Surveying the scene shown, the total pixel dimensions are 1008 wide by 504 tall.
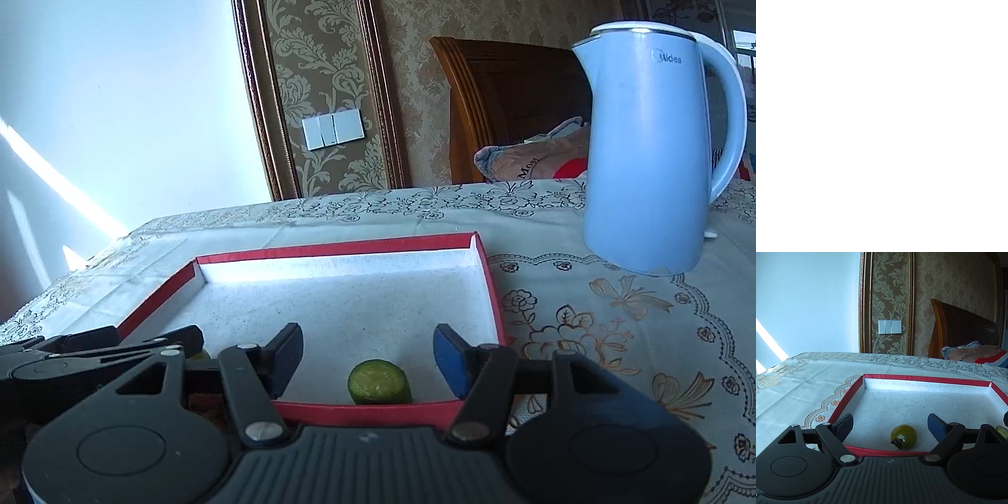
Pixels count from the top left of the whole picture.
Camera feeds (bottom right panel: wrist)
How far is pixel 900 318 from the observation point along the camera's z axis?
0.919m

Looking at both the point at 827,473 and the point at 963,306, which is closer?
the point at 827,473

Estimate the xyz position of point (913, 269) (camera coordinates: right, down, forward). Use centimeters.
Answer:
(20.7, -78.5, 81.0)

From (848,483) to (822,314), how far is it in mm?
859

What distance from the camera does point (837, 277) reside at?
0.667m

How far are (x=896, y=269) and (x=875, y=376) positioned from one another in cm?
85.4

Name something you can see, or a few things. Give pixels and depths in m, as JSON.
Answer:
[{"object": "tray", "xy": [931, 379], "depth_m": 0.305}, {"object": "tomato", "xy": [903, 437], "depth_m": 0.164}]

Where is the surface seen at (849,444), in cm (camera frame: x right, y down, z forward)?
(-4.6, 9.1, 18.1)

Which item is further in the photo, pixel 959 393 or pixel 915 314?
pixel 915 314

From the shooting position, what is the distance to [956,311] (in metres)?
1.156

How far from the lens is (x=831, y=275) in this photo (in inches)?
25.57

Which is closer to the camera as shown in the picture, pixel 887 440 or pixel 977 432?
pixel 977 432

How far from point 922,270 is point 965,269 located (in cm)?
78.3

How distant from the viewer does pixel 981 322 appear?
146.4cm

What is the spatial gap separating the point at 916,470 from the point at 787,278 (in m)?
0.962

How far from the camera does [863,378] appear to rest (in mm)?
312

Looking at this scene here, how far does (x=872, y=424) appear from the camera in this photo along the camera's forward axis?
0.729 ft

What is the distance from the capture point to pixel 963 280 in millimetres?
1169
